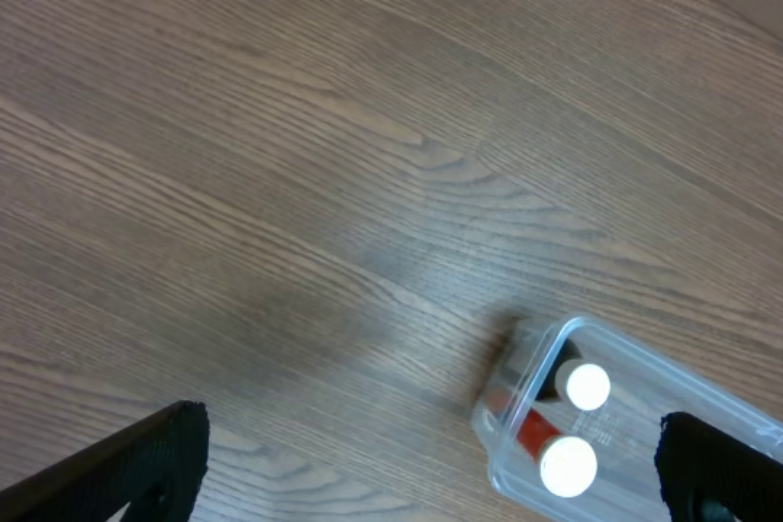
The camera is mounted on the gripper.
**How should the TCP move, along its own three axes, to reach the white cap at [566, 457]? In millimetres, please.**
Right: 77 mm / down: 147 mm / forward: 122 mm

